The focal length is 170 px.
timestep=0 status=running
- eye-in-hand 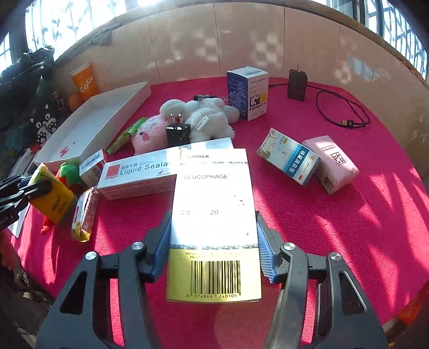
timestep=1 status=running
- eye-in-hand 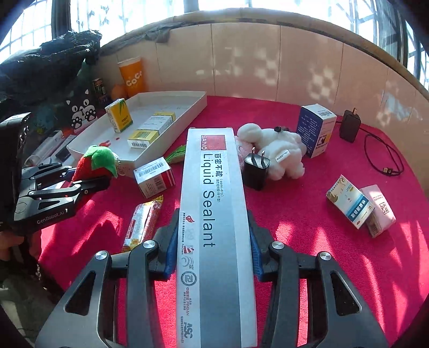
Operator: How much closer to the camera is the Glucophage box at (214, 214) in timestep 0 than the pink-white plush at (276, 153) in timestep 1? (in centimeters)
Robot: 10 cm.
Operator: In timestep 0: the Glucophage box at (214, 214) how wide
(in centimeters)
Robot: 5 cm.
